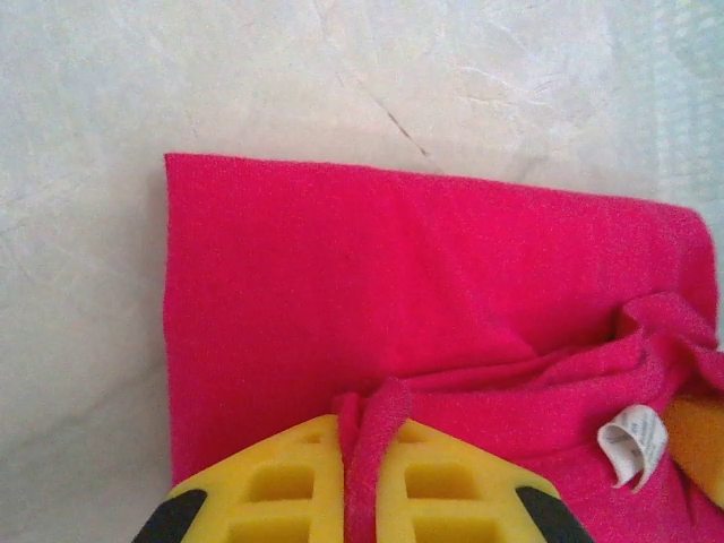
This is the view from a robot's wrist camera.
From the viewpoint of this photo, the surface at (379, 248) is 11 centimeters away.
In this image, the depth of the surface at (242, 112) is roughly 11 centimeters.
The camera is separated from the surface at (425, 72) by 13 centimeters.
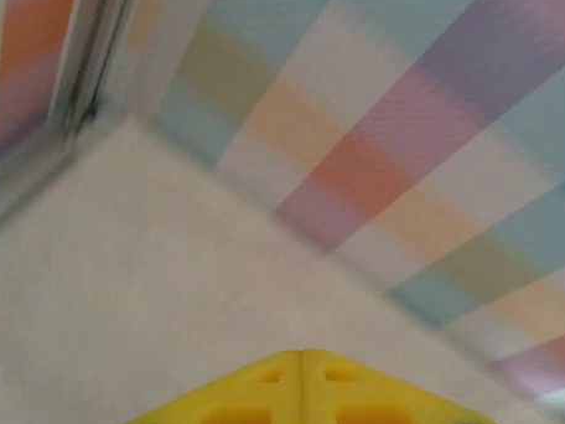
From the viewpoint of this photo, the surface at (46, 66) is 47 centimeters away.
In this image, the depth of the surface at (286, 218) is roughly 58 centimeters.
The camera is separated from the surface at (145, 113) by 55 centimeters.
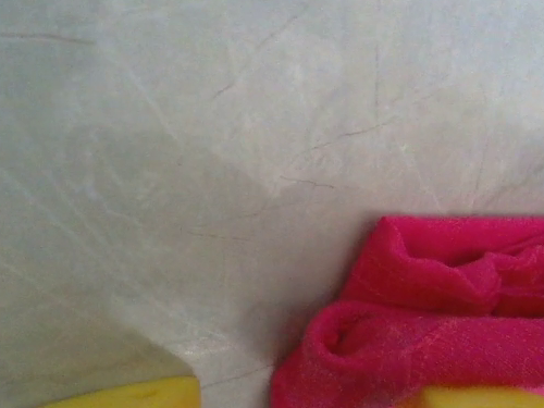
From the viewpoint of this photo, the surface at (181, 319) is 8 centimeters away.
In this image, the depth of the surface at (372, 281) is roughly 9 centimeters.
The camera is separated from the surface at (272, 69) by 7 centimeters.
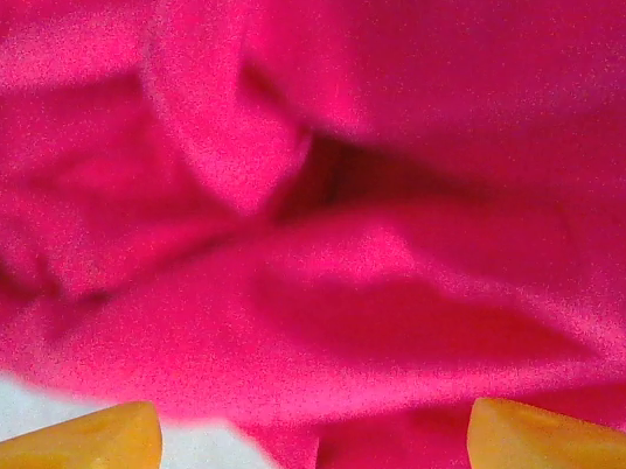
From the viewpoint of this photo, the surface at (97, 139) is 17 centimeters away.
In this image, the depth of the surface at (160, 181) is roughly 16 centimeters.
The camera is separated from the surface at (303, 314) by 14 centimeters.
